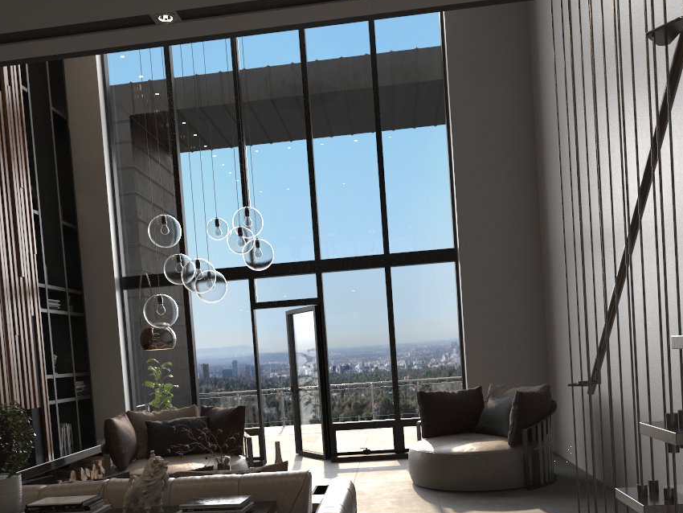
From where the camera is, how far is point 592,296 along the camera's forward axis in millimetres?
6462

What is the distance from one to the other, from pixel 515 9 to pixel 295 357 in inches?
195

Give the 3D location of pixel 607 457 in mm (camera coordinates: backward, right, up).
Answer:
(-6086, 2351, -1762)

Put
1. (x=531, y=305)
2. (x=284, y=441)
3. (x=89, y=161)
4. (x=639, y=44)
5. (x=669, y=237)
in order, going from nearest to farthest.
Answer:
(x=669, y=237)
(x=639, y=44)
(x=531, y=305)
(x=89, y=161)
(x=284, y=441)

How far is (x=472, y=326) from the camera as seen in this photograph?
8.47 m

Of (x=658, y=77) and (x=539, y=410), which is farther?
(x=539, y=410)

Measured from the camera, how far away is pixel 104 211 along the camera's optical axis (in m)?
8.99

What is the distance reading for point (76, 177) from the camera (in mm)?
9076

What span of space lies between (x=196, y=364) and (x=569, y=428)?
459cm

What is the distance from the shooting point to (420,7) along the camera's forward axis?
2945 millimetres

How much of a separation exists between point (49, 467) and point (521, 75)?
6852 millimetres

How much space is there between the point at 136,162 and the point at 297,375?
3447 mm

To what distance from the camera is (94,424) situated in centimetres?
863

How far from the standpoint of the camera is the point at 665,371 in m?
4.76

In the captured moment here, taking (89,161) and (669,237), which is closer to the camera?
(669,237)

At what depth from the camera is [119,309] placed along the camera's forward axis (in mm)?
8890

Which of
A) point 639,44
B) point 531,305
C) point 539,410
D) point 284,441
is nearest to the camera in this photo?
point 639,44

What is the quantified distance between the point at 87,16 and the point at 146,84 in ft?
22.9

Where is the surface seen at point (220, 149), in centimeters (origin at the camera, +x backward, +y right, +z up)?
(-926, -154, 133)

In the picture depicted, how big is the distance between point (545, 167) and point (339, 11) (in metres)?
5.79

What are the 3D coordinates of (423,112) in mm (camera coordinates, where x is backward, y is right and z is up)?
(-9124, 991, 1713)

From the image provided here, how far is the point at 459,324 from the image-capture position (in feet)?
28.4
